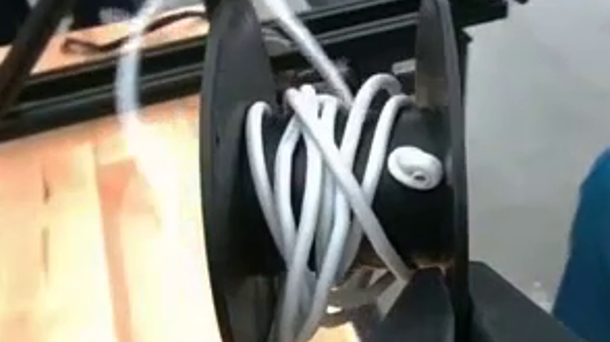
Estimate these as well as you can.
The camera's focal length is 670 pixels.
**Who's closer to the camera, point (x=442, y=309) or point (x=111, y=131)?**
Point (x=442, y=309).

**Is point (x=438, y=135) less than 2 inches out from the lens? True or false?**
False.

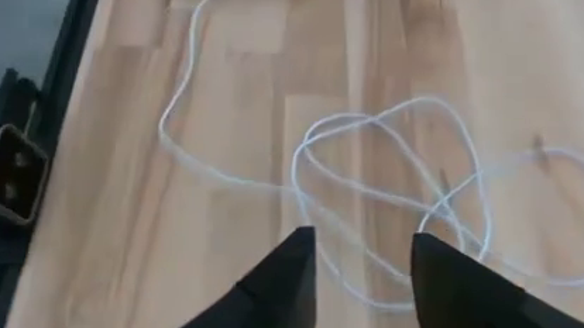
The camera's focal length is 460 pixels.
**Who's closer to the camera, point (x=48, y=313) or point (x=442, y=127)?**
Point (x=48, y=313).

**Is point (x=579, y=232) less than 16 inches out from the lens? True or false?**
True.

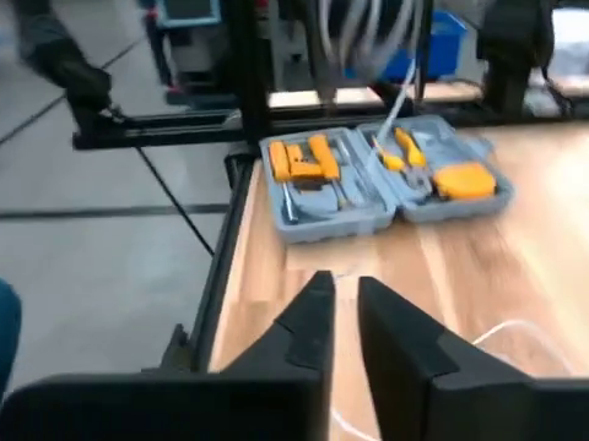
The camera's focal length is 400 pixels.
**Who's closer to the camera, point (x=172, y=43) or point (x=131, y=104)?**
Point (x=172, y=43).

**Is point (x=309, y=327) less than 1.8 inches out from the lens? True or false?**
False.

